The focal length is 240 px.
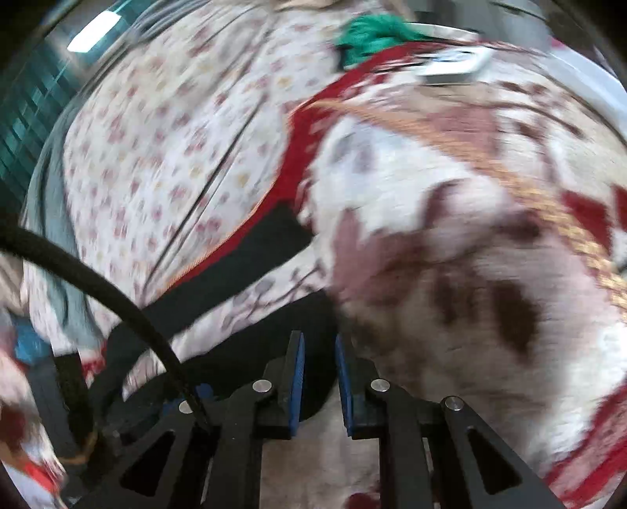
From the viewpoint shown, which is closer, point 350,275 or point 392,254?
point 392,254

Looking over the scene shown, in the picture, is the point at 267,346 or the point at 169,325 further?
the point at 169,325

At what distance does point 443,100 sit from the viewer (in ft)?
0.436

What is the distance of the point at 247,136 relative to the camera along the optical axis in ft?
1.163

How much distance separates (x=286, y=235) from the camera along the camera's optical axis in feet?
0.980

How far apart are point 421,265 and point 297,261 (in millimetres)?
185

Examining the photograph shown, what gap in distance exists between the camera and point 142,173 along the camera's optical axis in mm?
385

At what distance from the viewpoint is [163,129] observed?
1.162 feet

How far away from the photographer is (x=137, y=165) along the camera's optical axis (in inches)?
14.77

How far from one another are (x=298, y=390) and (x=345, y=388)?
17mm

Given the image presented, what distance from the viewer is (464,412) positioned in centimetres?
5.8

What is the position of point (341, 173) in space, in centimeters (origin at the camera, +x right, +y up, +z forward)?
(2.2, 8.9, 19.2)

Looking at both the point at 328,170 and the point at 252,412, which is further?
the point at 328,170

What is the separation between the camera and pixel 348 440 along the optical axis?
0.137m

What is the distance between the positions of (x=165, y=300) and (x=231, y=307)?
0.419ft

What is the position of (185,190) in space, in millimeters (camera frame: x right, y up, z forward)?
(-244, 164, 386)

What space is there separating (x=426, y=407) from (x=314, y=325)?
4.91 inches
